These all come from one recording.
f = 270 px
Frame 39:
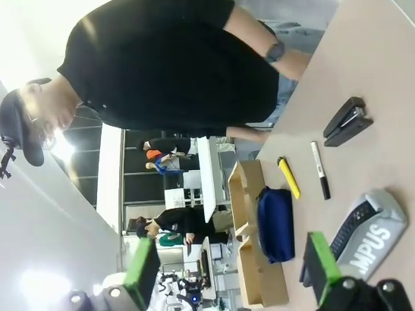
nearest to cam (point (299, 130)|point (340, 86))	point (340, 86)
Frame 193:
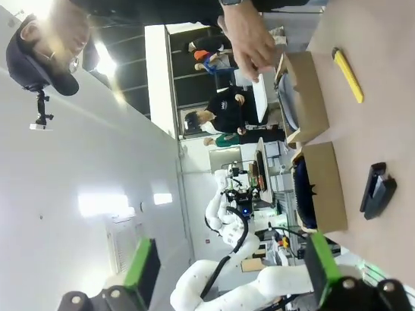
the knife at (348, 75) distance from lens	492 millimeters
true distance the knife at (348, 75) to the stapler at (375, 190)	238 millimeters
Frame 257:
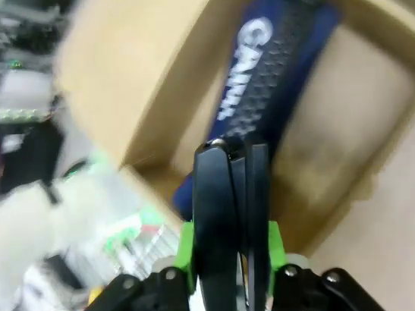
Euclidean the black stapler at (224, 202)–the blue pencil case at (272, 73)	100 millimeters
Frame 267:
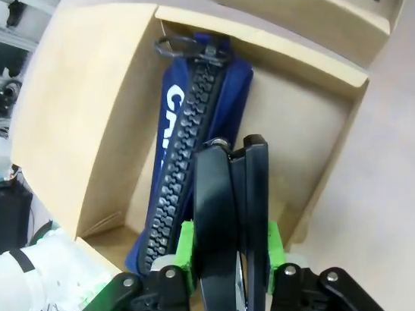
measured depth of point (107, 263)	233 millimeters
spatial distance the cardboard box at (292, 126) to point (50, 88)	283 millimeters
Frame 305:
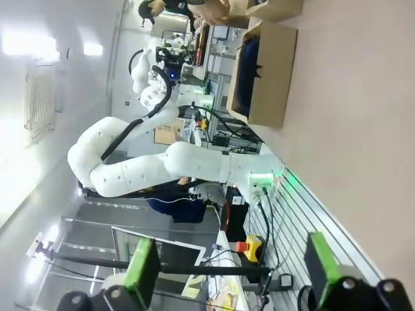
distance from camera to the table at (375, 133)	315 millimeters
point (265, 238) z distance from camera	901 millimeters
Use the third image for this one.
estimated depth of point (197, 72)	258 millimeters
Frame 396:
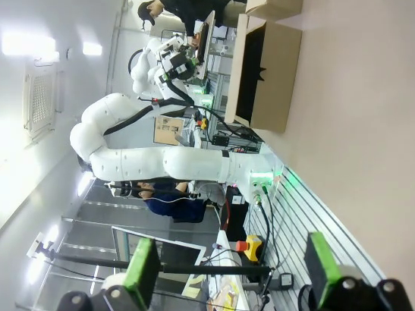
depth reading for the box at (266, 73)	583 millimeters
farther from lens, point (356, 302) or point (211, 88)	point (211, 88)
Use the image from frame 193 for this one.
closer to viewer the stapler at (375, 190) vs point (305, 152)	the stapler at (375, 190)
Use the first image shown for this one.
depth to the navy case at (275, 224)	726 millimeters
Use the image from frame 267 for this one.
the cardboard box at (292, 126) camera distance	256 millimeters
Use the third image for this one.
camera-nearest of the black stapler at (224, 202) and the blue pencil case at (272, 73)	the black stapler
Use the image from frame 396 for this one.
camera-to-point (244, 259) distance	981 millimeters
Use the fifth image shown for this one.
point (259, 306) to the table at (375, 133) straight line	696 millimeters
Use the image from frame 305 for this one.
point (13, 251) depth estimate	2170 millimeters
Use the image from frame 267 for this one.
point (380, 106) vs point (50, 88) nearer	point (380, 106)
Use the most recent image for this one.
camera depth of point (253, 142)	2703 millimeters
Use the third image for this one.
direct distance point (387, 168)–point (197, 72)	206 millimeters
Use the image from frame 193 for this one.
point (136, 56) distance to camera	5251 millimeters
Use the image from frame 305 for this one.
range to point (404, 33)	257 millimeters
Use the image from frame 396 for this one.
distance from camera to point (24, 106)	2166 millimeters
